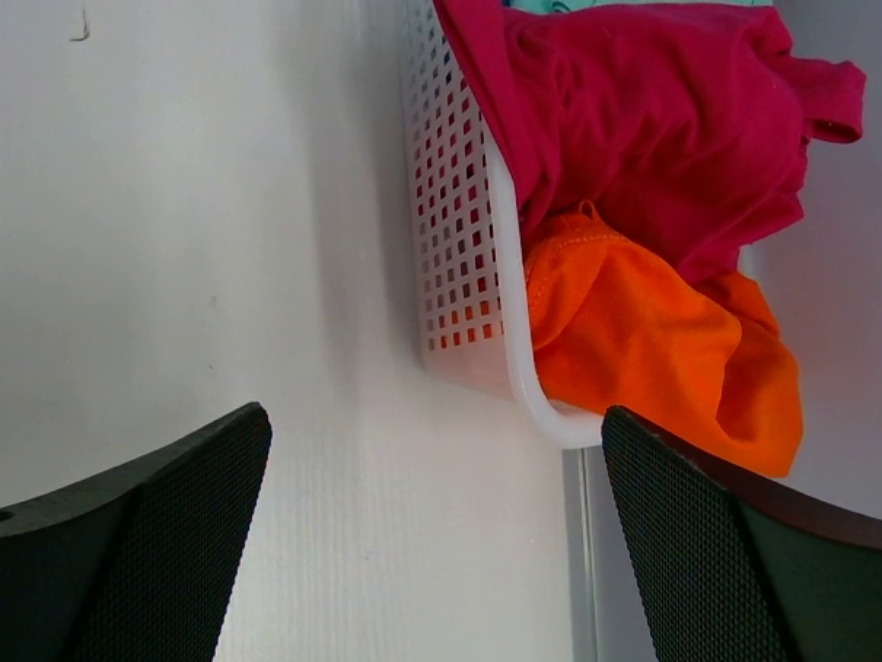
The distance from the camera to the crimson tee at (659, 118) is 24.6 centimetres.
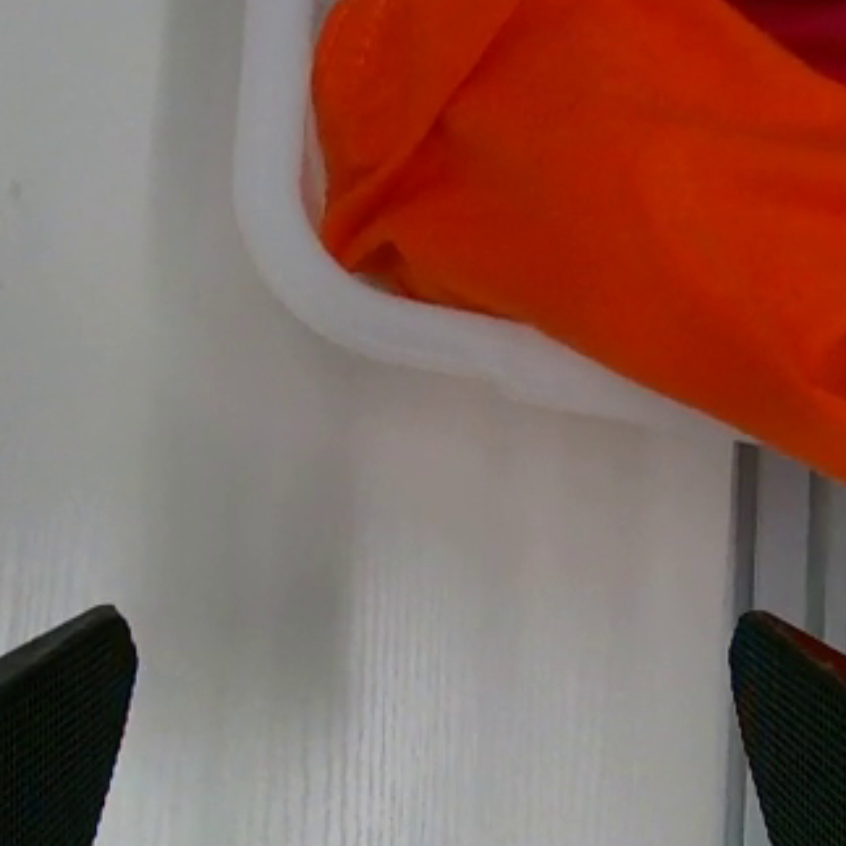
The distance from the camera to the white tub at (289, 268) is 21.1 centimetres.
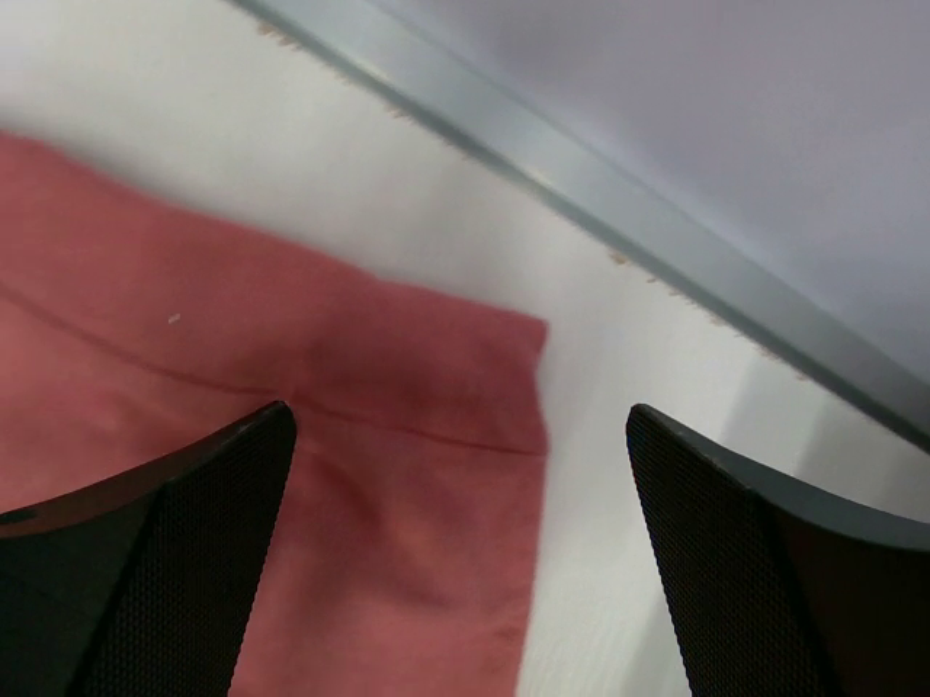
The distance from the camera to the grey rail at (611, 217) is 21.1 centimetres.
